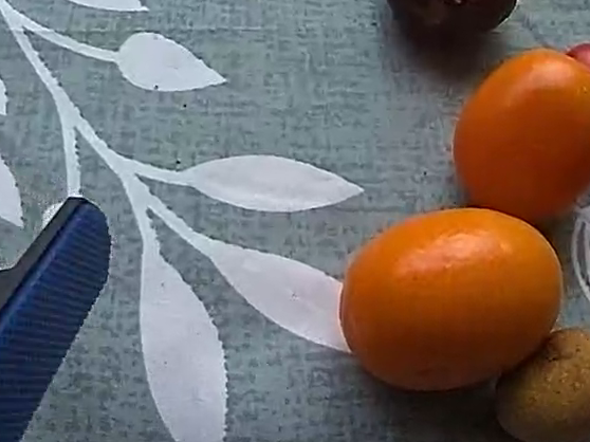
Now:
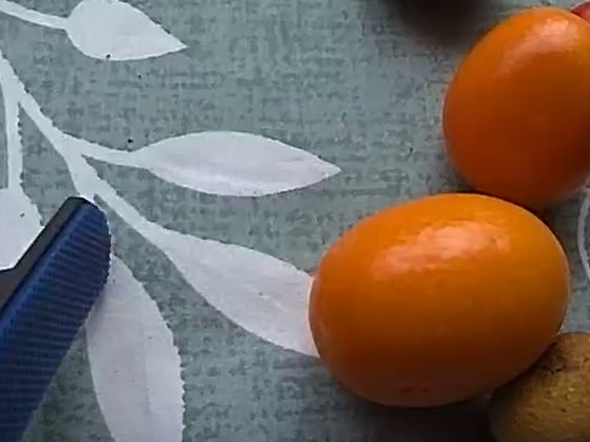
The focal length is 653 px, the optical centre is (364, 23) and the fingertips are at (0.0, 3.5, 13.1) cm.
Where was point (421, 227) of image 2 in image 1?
[437, 234]
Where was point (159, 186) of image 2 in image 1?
[204, 202]
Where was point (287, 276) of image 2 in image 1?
[317, 280]
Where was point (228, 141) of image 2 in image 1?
[265, 163]
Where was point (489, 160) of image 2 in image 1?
[493, 181]
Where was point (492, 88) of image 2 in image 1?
[496, 119]
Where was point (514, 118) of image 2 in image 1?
[516, 145]
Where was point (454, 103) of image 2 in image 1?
[463, 132]
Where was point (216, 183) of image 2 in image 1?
[254, 200]
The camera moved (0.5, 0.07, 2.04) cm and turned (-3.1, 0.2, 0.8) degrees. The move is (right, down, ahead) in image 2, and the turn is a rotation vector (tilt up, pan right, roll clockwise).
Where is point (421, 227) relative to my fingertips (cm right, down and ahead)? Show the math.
Match in image 1: (437, 234)
Lens distortion: small
Corrected for the turn = (437, 234) rotated by (3.1, -0.2, -0.8) degrees = (436, 195)
Shift in y = 195 - 227 = -32 px
Pixels from centre = 195 - 23 = 172 px
Depth = (focal length · move down - pixels from centre · move ahead) / shift = (653 · 0.07 - 172 · 2.04) / (-32) = (45.71 - 350.88) / (-32) = -305.17 / (-32) = 9.5 cm
Right of the camera = (x - centre x) · depth / focal length = (421 - 364) · 9.5 / 653 = 0.8 cm
Down from the camera = (y - centre y) · depth / focal length = (227 - 23) · 9.5 / 653 = 3.0 cm
Offset = (right, down, depth) - fingertips = (0.8, 3.0, 9.5) - (0.0, 3.5, 13.1) = (0.8, -0.5, -3.6) cm
Between the fingers? maybe
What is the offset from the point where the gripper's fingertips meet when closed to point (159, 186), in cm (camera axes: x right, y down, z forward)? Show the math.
Match in image 1: (204, 202)
Lens distortion: too large to triangulate
Depth ≈ 12.6 cm
Right of the camera ≈ -4.2 cm
Down from the camera ≈ 3.3 cm
Offset = (right, down, depth) - fingertips = (-4.2, 3.3, 12.6) - (0.0, 3.5, 13.1) = (-4.2, -0.2, -0.5) cm
Between the fingers? maybe
